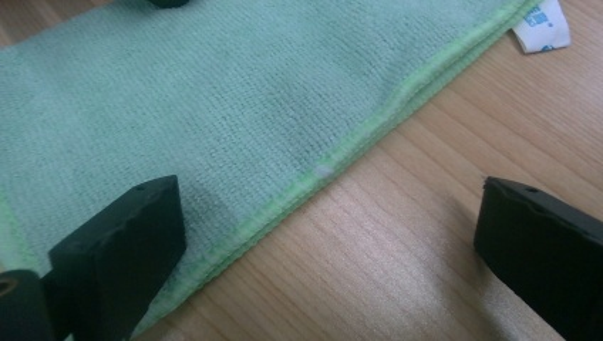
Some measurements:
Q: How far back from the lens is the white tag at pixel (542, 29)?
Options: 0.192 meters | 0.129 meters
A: 0.129 meters
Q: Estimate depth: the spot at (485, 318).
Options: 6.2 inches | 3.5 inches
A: 3.5 inches
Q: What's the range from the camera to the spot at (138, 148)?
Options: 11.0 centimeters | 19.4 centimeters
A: 11.0 centimeters
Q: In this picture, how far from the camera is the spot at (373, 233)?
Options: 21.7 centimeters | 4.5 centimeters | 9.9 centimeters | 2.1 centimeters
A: 9.9 centimeters
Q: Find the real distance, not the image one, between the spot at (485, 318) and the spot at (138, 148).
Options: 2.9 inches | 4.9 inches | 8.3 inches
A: 4.9 inches
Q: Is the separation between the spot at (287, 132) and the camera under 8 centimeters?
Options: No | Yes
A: No
